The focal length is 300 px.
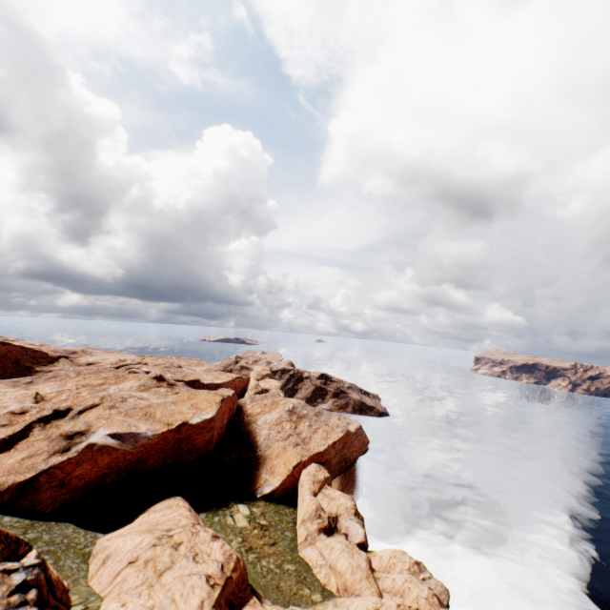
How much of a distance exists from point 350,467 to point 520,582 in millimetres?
25796

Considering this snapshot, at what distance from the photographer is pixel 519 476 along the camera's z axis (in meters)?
56.8

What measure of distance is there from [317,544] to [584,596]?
2778 cm

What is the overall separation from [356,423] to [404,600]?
95.7 ft

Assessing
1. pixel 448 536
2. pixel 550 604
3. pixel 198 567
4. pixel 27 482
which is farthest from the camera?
pixel 448 536

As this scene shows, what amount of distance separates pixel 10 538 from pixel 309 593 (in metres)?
21.9

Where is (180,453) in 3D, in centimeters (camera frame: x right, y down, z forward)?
(-1663, 1982, 4078)

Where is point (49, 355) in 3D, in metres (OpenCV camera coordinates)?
(-57.27, 11.41, 68.25)

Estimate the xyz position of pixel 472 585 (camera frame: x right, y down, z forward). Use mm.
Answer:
(17096, 28688, 31172)

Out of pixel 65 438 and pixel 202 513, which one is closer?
pixel 65 438

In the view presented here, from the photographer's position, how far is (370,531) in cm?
3791

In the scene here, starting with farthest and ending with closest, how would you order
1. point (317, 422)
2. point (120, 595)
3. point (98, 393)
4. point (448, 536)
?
point (317, 422)
point (98, 393)
point (448, 536)
point (120, 595)

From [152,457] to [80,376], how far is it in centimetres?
3120

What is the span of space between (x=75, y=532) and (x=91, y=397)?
19840mm

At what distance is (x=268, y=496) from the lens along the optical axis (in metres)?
39.9

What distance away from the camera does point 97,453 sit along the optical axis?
95.1ft

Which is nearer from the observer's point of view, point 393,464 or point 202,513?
point 202,513

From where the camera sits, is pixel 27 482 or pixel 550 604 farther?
pixel 550 604

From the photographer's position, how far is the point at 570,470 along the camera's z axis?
6125 centimetres

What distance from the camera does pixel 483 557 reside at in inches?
1389

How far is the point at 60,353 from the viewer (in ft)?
238

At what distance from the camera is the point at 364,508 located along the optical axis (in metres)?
42.5

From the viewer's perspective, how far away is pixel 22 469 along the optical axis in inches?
1059
